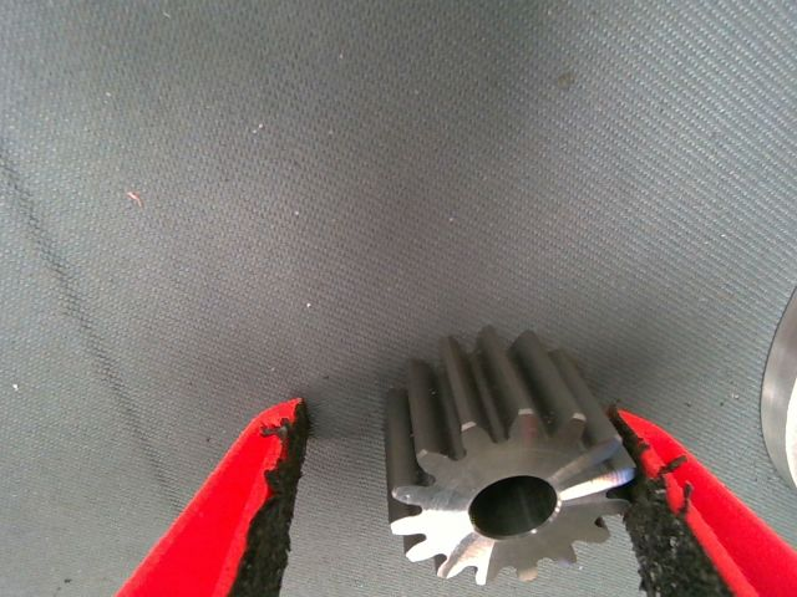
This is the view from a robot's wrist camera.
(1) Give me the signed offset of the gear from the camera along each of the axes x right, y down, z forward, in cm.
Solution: (1.5, 2.4, 7.4)
